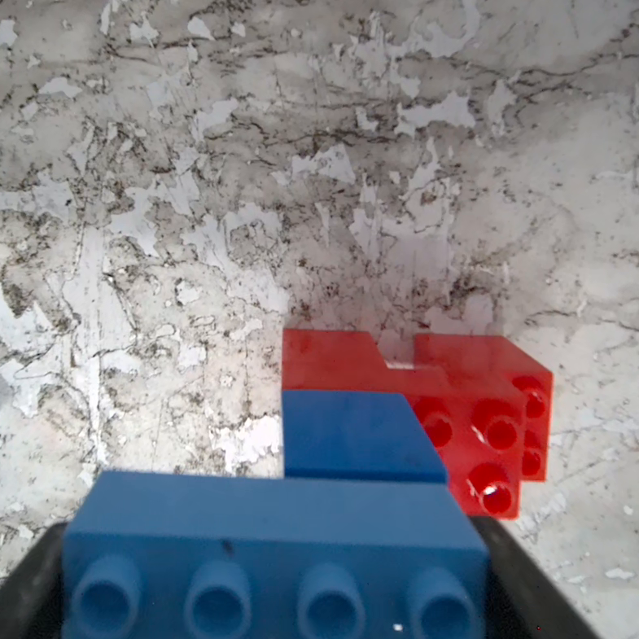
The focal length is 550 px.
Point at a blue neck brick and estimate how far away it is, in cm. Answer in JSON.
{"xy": [352, 435], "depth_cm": 11.2}
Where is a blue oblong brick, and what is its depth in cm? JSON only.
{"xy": [276, 612], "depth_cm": 6.9}
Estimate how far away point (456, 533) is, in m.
0.07
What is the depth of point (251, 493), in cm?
8.1
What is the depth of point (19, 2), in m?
0.19
